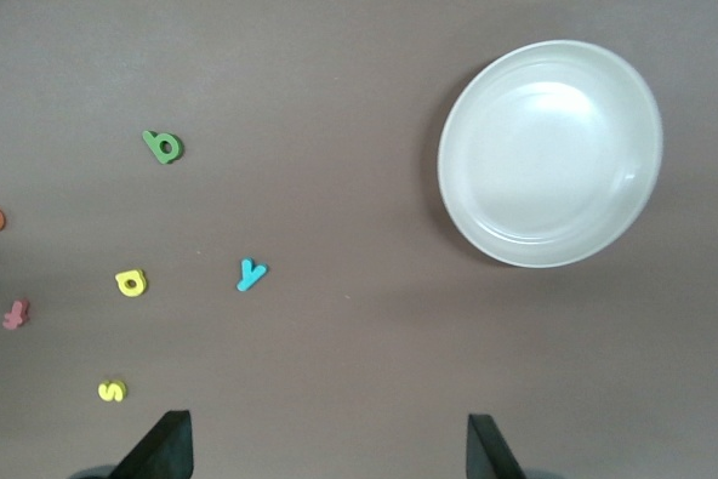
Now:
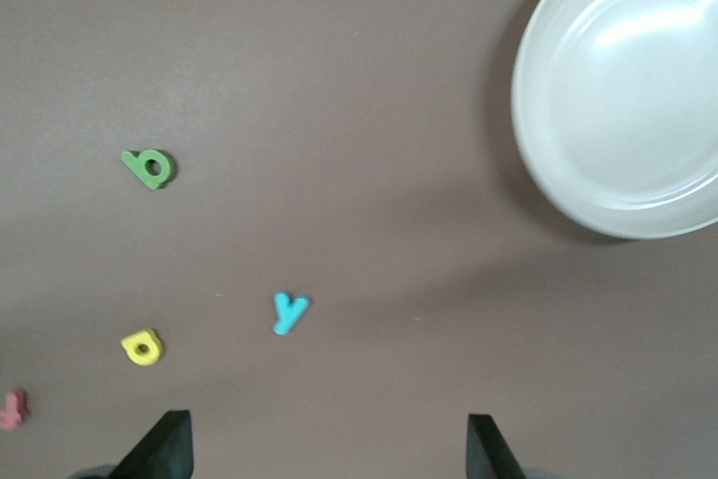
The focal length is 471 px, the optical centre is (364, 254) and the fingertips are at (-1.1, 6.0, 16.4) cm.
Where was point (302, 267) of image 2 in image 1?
[266, 243]
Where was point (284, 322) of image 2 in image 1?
[245, 281]
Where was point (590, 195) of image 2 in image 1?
[486, 229]
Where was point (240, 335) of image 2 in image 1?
[210, 286]
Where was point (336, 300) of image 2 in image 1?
[288, 272]
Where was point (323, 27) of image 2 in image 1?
[312, 67]
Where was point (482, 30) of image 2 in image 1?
[427, 95]
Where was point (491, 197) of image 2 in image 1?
[417, 217]
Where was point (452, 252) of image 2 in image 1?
[383, 253]
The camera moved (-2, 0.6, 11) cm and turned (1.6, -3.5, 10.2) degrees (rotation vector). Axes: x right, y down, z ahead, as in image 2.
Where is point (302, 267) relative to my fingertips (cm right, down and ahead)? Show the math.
In image 1: (266, 243)
Lens distortion: small
Without the rotation = (266, 243) rotated by (-1.6, 3.5, -10.2) degrees = (296, 271)
Parallax in x = 296 - 302 = -6 px, too small to triangulate
Depth by eye: about 34.9 cm
Right of the camera = (x - centre x) * depth / focal length = (302 - 364) * 34.9 / 471 = -4.6 cm
Down from the camera = (y - centre y) * depth / focal length = (267 - 254) * 34.9 / 471 = 1.0 cm
Offset = (right, down, depth) - fingertips = (-4.6, 1.0, 34.9) - (-1.1, 6.0, 16.4) = (-3.5, -5.0, 18.5) cm
Between the fingers? no
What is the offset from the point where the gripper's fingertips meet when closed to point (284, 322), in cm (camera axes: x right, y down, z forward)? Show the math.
In image 1: (245, 281)
Lens distortion: small
Without the rotation = (245, 281) rotated by (-1.6, 3.5, -10.2) degrees = (282, 312)
Parallax in y = 312 - 322 = -10 px
Pixels from centre = 312 - 254 = 58 px
Depth = (focal length * move down - pixels from centre * move ahead) / parallax = (471 * 0.6 - 58 * 11) / (-10) = (282.6 - 638) / (-10) = -355.4 / (-10) = 35.5 cm
Right of the camera = (x - centre x) * depth / focal length = (284 - 364) * 35.5 / 471 = -6.0 cm
Down from the camera = (y - centre y) * depth / focal length = (322 - 254) * 35.5 / 471 = 5.1 cm
Offset = (right, down, depth) - fingertips = (-6.0, 5.1, 35.5) - (-1.1, 6.0, 16.4) = (-4.9, -0.9, 19.1) cm
Between the fingers? no
